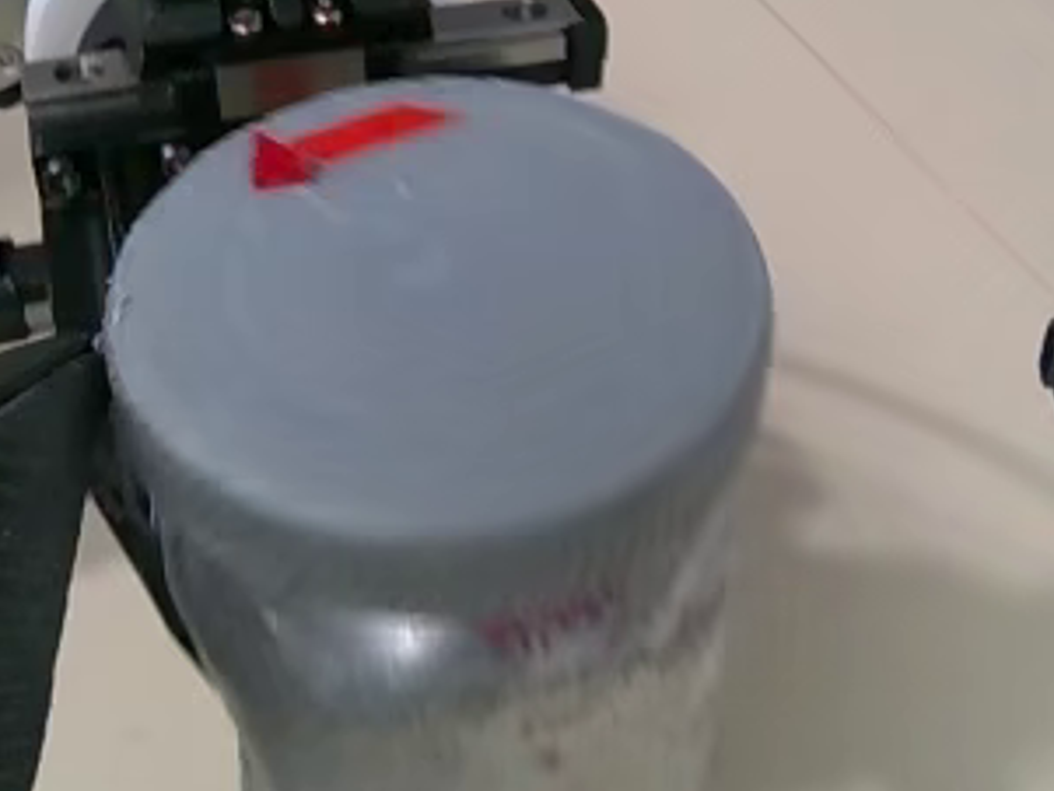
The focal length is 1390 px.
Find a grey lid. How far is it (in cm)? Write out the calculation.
Position in the image: (449, 362)
Endpoints: (124, 412), (760, 259)
Size in pixels = √((760 − 124)² + (412 − 259)²) = 654 px
Real size ≈ 4.7 cm
Distance from the camera = focal length × real size ÷ size in pixels = 1390 × 4.7 ÷ 654 = 10.0 cm
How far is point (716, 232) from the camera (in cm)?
10.5
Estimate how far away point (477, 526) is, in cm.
8.3
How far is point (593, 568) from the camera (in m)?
0.09
